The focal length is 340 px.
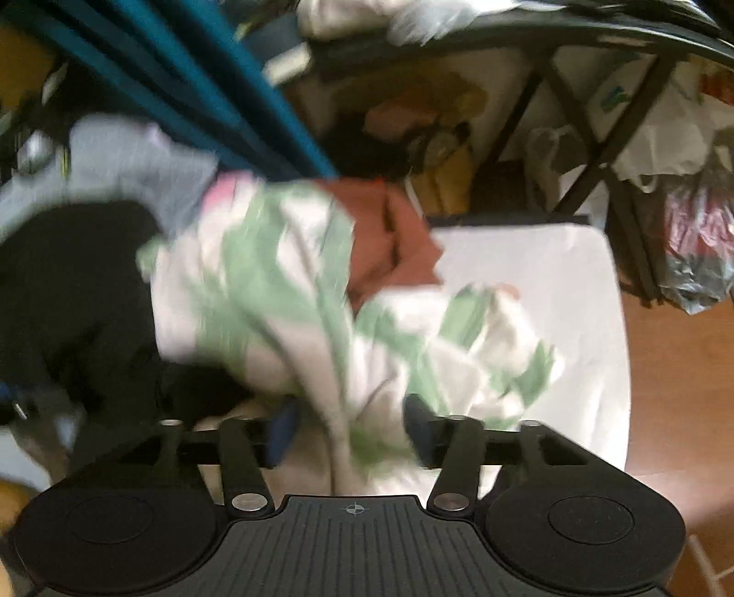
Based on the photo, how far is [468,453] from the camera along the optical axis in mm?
72

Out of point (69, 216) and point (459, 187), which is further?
point (459, 187)

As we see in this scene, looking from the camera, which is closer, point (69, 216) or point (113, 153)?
point (69, 216)

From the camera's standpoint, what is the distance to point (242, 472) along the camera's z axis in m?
0.065

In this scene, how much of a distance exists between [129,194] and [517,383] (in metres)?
0.395

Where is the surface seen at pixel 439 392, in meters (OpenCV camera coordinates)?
(0.062, 0.048, 0.230)

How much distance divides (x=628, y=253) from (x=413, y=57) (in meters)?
0.880

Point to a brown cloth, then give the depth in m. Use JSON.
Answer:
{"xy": [395, 234], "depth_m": 0.347}

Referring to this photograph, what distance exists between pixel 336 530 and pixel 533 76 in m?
1.057

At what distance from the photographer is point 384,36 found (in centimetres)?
31.0

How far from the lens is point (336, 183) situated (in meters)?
0.393

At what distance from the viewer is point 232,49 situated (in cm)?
28.8

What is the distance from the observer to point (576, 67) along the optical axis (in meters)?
0.613

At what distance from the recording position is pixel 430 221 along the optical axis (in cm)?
42.5

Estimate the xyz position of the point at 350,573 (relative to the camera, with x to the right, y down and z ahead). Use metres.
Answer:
(0.000, 0.036, 0.041)

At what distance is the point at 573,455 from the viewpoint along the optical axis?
0.066 m

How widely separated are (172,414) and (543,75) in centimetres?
61.4

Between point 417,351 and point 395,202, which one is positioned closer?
point 417,351
